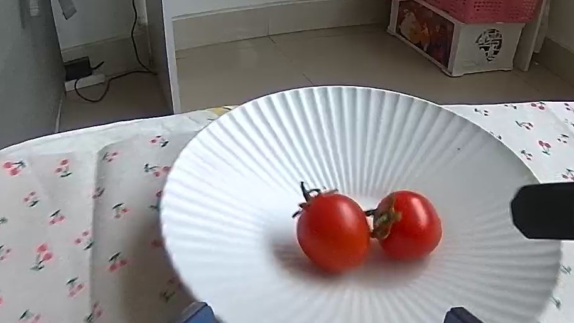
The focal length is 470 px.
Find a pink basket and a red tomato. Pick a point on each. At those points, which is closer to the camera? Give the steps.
Pink basket: pixel (467, 0), depth ≈ 100.9 cm
Red tomato: pixel (404, 225), depth ≈ 23.9 cm
Comparison: 23.9 < 100.9
Closer: red tomato
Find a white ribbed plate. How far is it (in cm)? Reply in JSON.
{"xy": [369, 321], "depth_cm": 20.8}
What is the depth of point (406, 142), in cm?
30.1
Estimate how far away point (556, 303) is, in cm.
24.9
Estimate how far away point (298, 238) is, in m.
0.234
